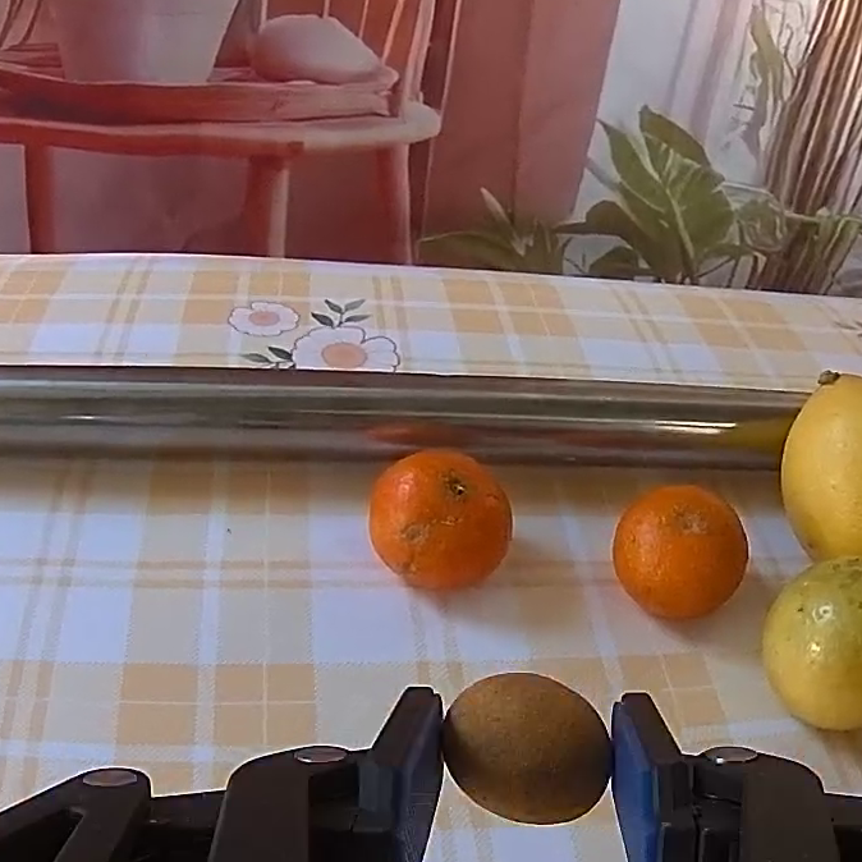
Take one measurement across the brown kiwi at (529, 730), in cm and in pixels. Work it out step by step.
Actual size ~ 2.3 cm
Edge pixels: (519, 822), (536, 674)
Size in the image = sqrt((536 - 519)**2 + (822 - 674)**2) = 149 px
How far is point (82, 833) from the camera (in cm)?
8.0
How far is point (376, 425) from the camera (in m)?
0.28
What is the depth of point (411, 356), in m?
0.35
